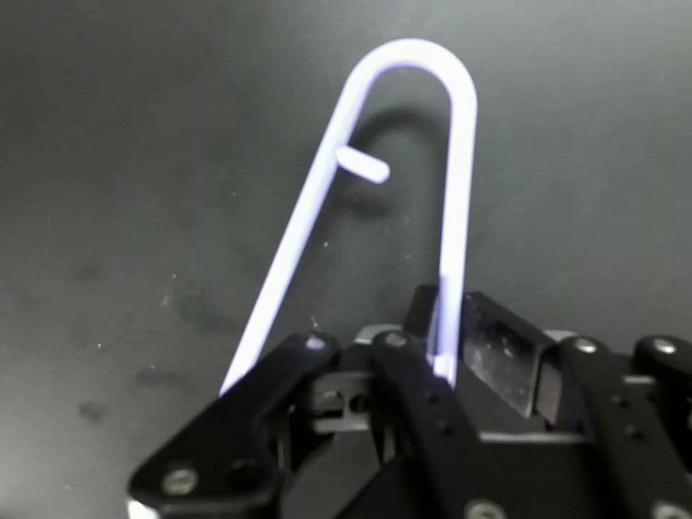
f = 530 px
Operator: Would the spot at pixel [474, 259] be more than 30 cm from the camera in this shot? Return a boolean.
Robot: false
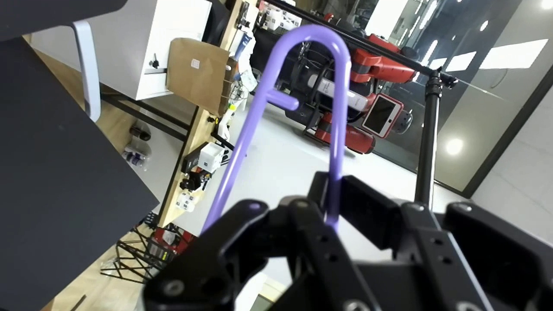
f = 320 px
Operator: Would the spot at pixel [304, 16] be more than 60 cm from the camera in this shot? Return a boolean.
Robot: true
